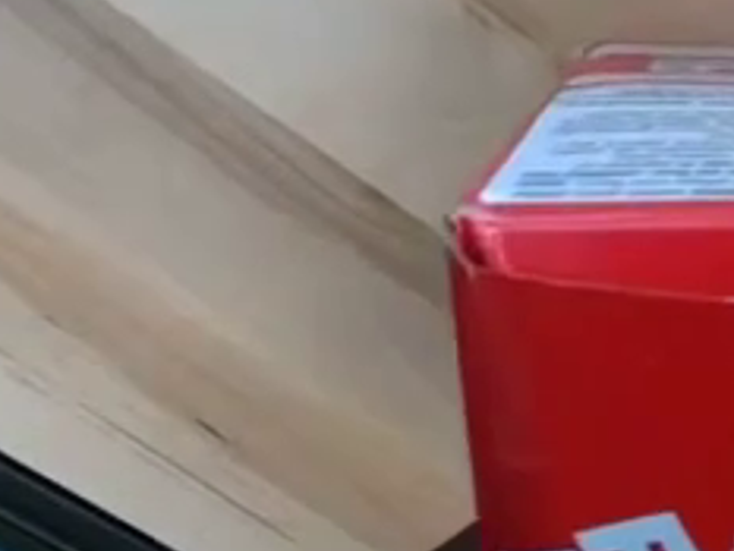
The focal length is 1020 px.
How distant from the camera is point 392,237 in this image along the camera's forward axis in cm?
20.7

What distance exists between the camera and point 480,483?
79 millimetres

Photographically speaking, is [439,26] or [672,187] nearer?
[672,187]

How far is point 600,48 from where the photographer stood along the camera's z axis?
0.177 meters

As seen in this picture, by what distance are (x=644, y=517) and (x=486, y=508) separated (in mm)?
13

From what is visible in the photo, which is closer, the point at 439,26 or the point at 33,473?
the point at 439,26

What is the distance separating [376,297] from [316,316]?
0.013m

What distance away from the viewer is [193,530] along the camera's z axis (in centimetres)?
24.0

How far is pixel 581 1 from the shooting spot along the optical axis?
0.184m

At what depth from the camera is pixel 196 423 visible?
9.06 inches

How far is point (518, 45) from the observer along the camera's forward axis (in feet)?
0.620

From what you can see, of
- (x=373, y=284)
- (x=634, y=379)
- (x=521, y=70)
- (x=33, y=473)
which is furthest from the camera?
(x=33, y=473)

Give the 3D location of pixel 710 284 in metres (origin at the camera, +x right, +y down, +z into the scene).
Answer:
(0.024, 0.000, 0.069)

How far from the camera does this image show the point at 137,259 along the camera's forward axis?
220 millimetres

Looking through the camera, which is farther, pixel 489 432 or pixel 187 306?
pixel 187 306

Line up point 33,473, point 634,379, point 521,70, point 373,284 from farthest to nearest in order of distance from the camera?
point 33,473, point 373,284, point 521,70, point 634,379

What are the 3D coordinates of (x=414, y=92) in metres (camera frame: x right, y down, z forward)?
(0.010, -0.033, 0.196)

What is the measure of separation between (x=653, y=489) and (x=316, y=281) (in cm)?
14.4

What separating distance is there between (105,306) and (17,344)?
2.1 cm

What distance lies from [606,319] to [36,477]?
0.647ft

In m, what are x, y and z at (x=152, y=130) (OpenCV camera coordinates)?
(-0.038, -0.026, 0.210)

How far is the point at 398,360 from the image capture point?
215 mm

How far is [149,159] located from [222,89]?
0.020 metres
